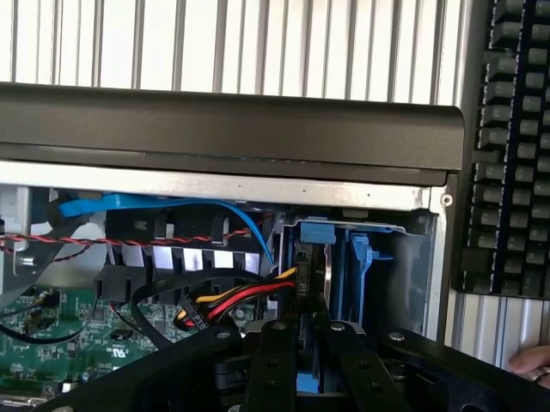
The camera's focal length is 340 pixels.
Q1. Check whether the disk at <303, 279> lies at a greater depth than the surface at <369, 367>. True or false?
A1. True.

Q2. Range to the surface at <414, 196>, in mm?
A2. 146 mm.

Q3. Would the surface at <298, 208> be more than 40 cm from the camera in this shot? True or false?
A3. False.

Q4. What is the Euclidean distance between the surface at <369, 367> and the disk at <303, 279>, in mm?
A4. 85 mm.

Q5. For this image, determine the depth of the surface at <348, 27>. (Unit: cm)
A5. 31.6 cm.

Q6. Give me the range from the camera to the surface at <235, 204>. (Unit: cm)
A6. 19.4 cm.

